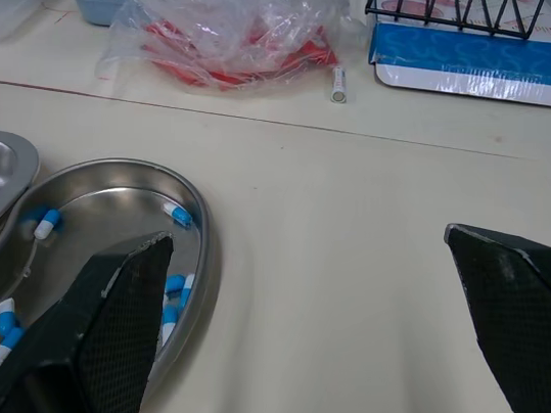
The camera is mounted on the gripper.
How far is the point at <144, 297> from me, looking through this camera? That's 8.1 centimetres.
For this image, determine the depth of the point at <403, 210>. 26.6 centimetres, roughly.
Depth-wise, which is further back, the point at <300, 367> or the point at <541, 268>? The point at <300, 367>, I'd say.
